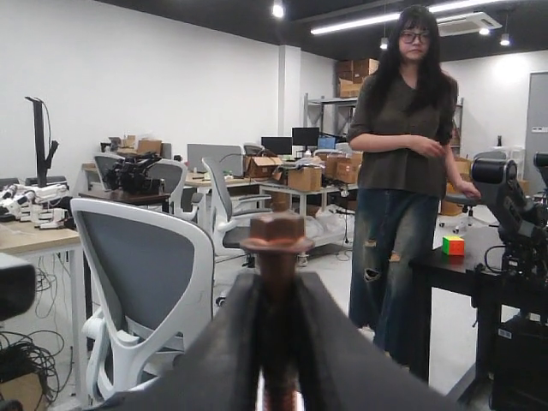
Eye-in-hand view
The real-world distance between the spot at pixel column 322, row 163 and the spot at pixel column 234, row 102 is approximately eight feet.
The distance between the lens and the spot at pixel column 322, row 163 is twelve feet.
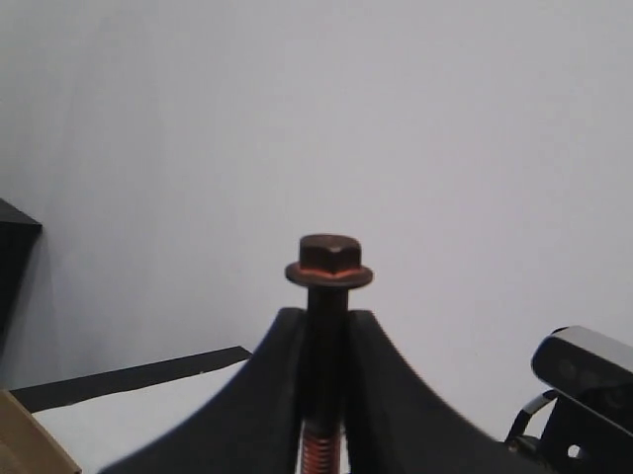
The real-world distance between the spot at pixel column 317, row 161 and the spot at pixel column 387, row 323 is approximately one foot.
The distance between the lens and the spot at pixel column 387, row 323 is three feet.
